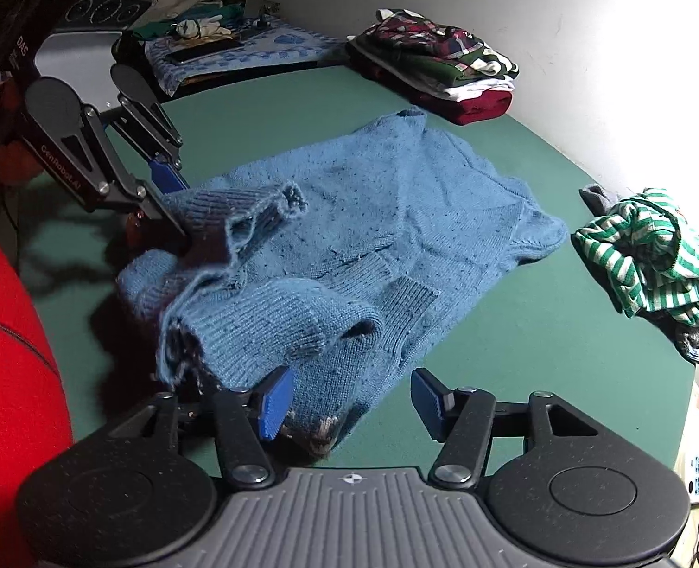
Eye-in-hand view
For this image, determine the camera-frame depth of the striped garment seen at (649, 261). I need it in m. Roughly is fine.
Roughly 0.30 m from the viewpoint.
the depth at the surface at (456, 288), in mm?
The camera is 252 mm from the surface at (456, 288).
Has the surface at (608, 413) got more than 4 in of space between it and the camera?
Yes
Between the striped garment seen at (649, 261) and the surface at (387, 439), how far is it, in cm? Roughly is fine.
It comes to 38 cm.
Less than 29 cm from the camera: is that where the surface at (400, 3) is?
No
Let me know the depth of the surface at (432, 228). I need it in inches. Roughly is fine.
Its depth is about 11 in.
